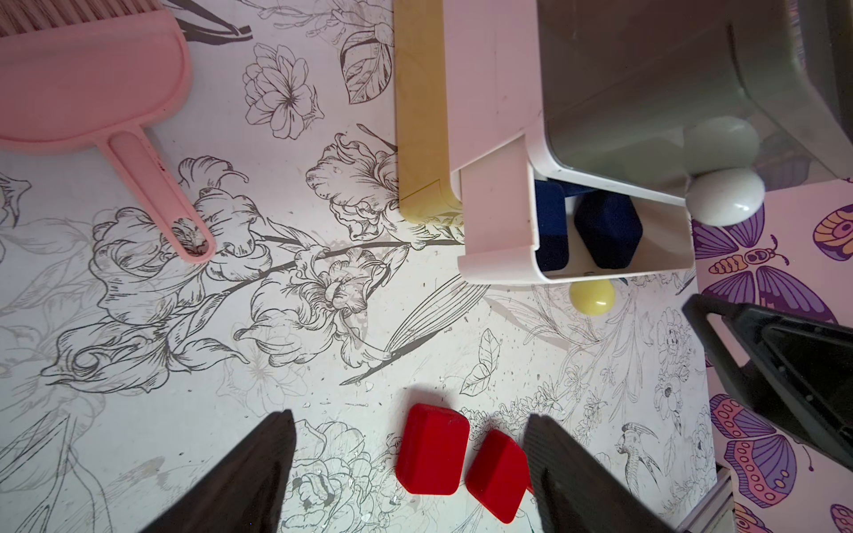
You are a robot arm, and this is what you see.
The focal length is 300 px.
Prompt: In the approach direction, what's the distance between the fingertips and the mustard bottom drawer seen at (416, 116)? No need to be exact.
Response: 19 cm

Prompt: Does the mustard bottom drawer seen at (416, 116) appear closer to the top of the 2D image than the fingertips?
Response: yes

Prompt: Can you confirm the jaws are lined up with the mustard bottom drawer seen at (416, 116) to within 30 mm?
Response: no

